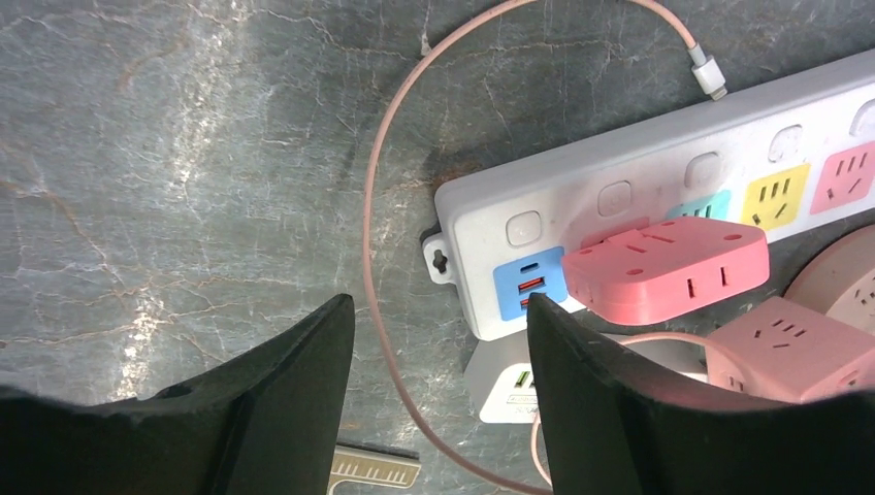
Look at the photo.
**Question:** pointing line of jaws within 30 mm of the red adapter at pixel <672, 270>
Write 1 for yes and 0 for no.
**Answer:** 0

